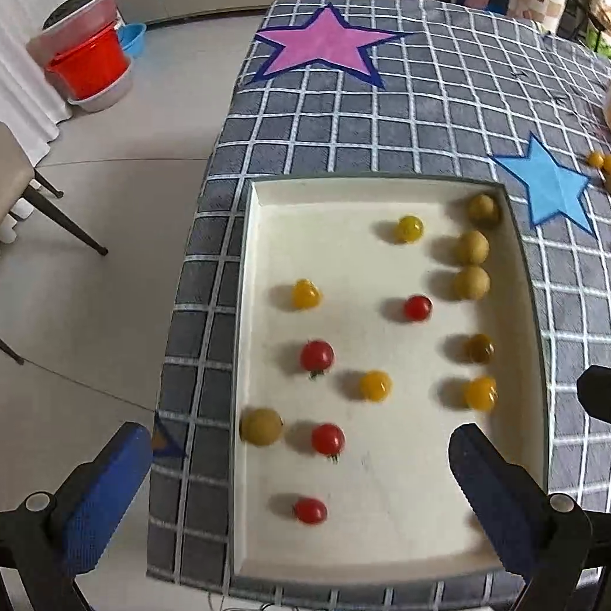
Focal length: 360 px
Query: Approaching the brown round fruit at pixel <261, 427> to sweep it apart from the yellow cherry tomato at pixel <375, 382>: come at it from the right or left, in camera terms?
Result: right
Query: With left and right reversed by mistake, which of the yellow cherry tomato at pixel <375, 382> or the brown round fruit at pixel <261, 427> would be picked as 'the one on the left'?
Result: the yellow cherry tomato
